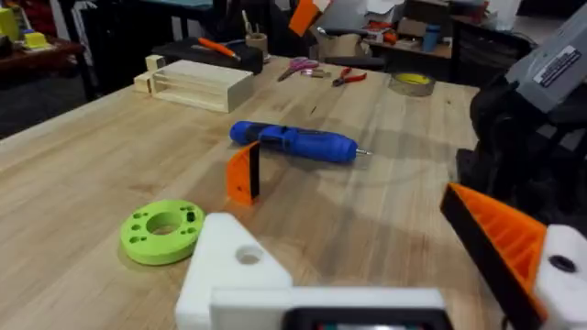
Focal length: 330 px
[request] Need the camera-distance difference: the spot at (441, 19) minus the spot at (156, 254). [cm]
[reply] 184.3
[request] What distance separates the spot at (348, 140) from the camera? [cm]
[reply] 50.5
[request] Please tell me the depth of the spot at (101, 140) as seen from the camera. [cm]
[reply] 55.1
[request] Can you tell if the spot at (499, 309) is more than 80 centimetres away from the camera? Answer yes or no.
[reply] no
